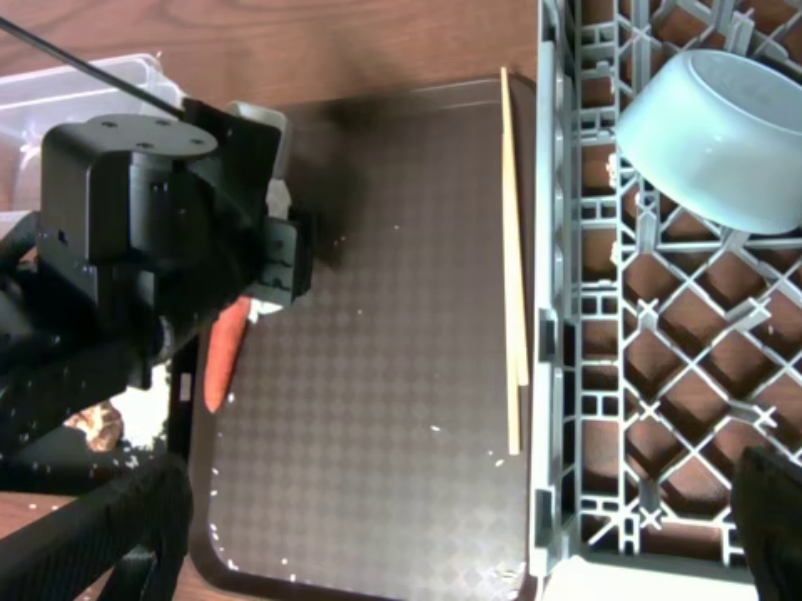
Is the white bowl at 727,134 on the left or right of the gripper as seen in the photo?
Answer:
right
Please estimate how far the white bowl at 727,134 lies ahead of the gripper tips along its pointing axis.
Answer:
0.196 metres
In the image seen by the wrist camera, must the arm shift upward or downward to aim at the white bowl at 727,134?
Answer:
up
